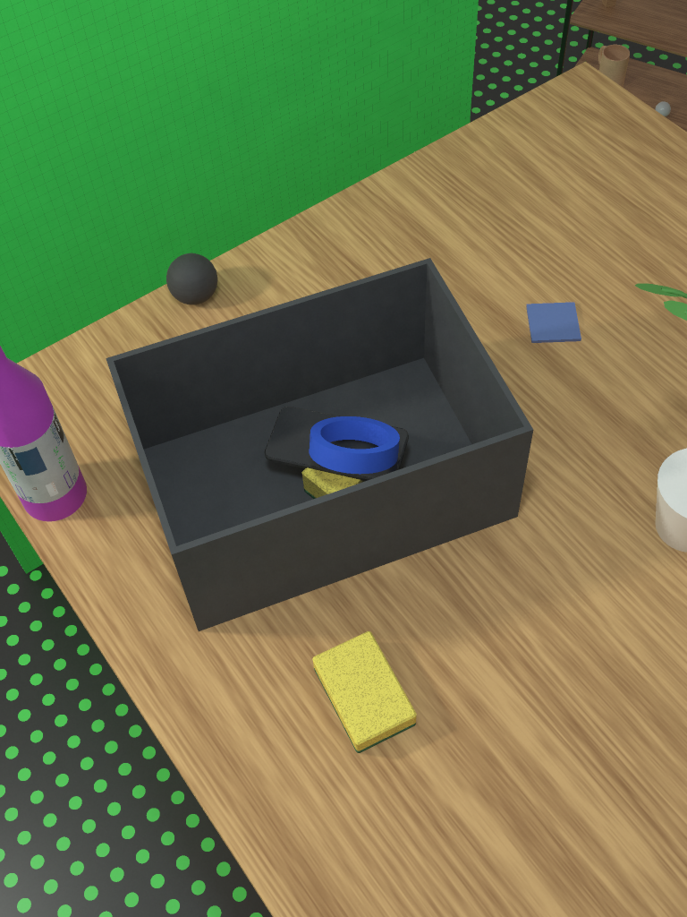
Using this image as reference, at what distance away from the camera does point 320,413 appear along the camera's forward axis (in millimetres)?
1259

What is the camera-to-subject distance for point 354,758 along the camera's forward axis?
42.49 inches

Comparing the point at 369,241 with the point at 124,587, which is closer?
the point at 124,587

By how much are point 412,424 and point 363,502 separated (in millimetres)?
248

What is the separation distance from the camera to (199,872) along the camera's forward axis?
1.834 metres

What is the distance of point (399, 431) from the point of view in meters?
1.237

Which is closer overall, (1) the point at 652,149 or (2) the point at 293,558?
(2) the point at 293,558

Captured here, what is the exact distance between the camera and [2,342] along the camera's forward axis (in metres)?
1.716

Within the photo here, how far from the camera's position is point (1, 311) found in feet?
5.483

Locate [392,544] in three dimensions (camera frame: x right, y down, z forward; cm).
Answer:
(5.3, 9.4, 117.1)

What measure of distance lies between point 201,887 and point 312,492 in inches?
36.23

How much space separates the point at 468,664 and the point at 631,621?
18.2cm

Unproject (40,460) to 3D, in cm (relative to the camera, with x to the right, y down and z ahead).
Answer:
(-32.4, 0.2, 115.7)

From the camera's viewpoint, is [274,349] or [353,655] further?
[274,349]

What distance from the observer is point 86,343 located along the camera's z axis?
1401 millimetres

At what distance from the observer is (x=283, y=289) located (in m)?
1.440

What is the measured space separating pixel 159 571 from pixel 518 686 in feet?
1.350
